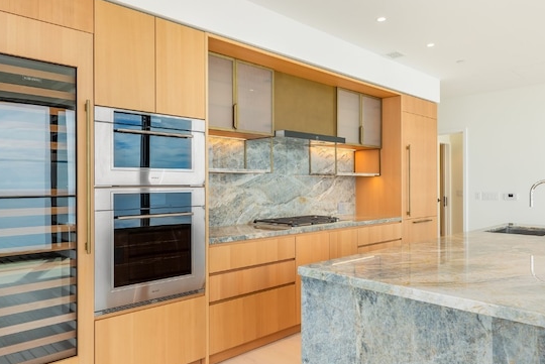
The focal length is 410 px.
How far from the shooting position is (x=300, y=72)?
3.82 meters

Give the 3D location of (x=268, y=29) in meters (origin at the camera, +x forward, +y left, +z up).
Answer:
(3.30, 0.03, 1.22)

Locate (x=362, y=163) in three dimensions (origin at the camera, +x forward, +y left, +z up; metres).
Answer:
(5.08, -1.11, 0.22)

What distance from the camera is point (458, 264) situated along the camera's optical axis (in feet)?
6.23

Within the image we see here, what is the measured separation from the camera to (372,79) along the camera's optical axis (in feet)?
14.3

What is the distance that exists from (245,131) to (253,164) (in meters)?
0.55

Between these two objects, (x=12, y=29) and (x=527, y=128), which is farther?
(x=527, y=128)

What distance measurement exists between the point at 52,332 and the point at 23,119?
3.70 ft

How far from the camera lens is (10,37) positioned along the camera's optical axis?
1991 millimetres

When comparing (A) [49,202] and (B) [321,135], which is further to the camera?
(B) [321,135]

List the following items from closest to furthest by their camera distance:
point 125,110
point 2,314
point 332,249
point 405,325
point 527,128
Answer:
point 405,325
point 2,314
point 125,110
point 332,249
point 527,128

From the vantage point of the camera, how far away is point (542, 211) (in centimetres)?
580

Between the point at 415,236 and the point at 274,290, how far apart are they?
2.38 meters

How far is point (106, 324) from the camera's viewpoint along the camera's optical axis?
2328 mm

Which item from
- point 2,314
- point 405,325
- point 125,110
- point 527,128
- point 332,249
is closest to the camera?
point 405,325

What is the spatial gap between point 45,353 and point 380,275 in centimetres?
178

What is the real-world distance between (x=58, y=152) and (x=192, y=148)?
2.77 ft

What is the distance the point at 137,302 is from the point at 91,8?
1738 mm

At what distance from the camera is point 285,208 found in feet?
13.9

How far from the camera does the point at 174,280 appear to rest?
2646 mm

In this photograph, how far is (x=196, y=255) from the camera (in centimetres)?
276

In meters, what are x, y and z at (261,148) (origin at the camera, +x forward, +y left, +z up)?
(4.01, 0.10, 0.33)

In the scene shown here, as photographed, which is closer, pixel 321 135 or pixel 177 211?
pixel 177 211
